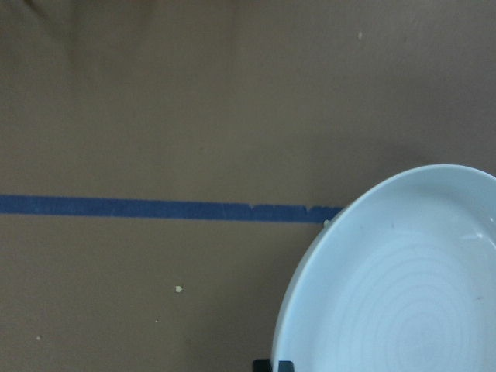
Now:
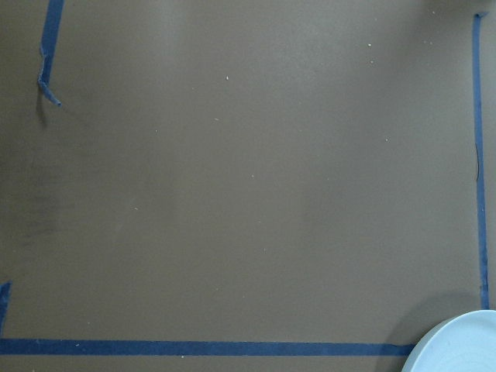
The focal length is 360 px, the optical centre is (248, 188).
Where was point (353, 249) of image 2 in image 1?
out of view
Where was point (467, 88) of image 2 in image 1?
out of view
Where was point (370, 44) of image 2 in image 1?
out of view
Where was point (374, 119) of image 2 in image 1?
out of view
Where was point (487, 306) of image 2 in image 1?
out of view
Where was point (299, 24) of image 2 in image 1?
out of view
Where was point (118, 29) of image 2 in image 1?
out of view
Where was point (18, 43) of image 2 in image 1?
out of view
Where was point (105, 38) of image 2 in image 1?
out of view
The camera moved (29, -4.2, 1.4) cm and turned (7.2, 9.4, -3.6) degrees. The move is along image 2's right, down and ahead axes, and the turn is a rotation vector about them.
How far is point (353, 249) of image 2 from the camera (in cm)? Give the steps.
In image 1: out of view, so can't triangulate
Depth ~ 30.8 cm
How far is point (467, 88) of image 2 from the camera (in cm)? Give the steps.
In image 1: out of view, so can't triangulate
Depth ~ 37.1 cm
